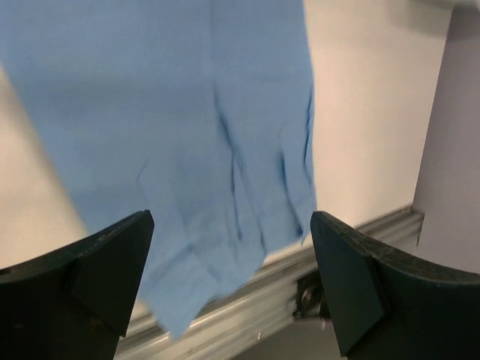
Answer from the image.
The Euclidean distance from the gripper fingertips to the cloth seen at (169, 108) is 149 mm.
